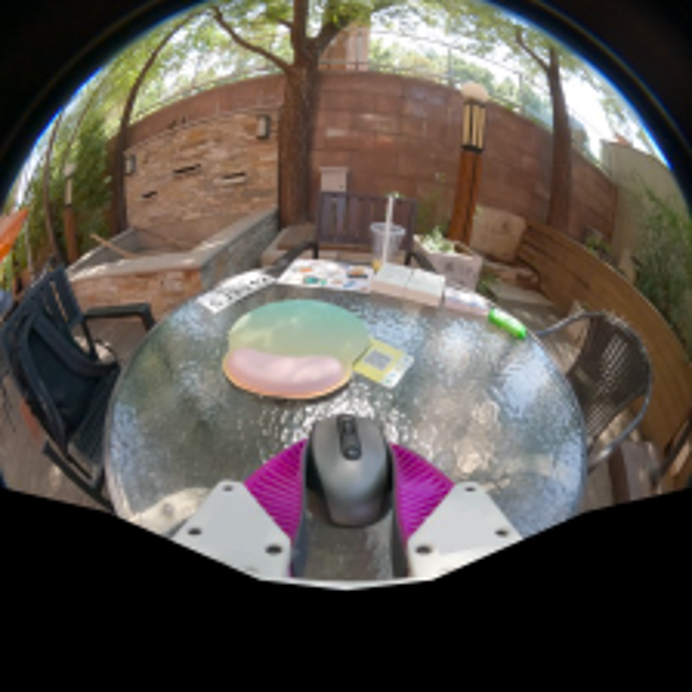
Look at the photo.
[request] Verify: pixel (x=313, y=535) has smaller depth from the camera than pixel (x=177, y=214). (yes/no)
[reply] Yes
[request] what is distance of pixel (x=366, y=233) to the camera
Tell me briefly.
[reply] That's 1.25 metres.
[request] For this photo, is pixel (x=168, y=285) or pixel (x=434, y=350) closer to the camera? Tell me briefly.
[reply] Pixel (x=434, y=350) is nearer.
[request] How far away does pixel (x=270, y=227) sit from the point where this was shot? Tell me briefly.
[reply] The camera is 2.70 metres from pixel (x=270, y=227).
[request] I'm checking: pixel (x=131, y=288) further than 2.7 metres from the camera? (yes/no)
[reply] No
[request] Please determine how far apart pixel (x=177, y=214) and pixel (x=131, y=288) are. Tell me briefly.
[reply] Around 1.98 metres.
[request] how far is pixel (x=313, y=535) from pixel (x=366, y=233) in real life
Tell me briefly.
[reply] Somewhere around 1.28 metres.
